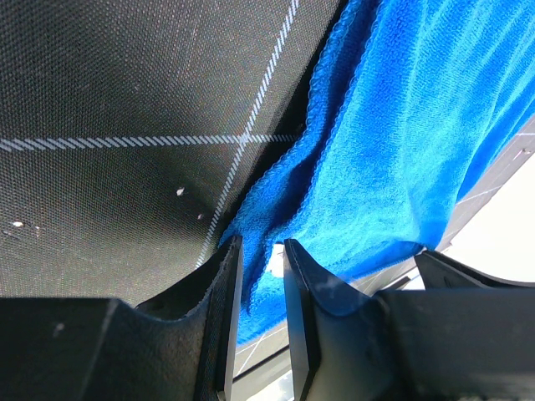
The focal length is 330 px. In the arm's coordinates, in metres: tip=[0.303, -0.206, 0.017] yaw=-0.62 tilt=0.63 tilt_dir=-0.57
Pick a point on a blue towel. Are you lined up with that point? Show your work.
Blue towel: at (422, 85)
Spot straight below the gripper: (256, 236)
Gap right in the picture ≈ 0.090 m
Gap up in the picture ≈ 0.049 m
Picture right, in the arm's axes = (cos(yaw), sin(yaw)) = (cos(-0.62), sin(-0.62)) = (0.814, -0.581)
Picture up, in the arm's axes = (-sin(yaw), cos(yaw)) = (0.581, 0.814)
Move = gap right · picture right + gap up · picture up = 0.090 · (0.814, -0.581) + 0.049 · (0.581, 0.814) = (0.102, -0.012) m
Goal = tip + move = (0.303, -0.206) + (0.102, -0.012) = (0.405, -0.218) m
Distance to move = √(0.102² + (-0.012)²) = 0.103 m
Lined up (within 0.02 m)? 0.103 ≥ 0.02, so no
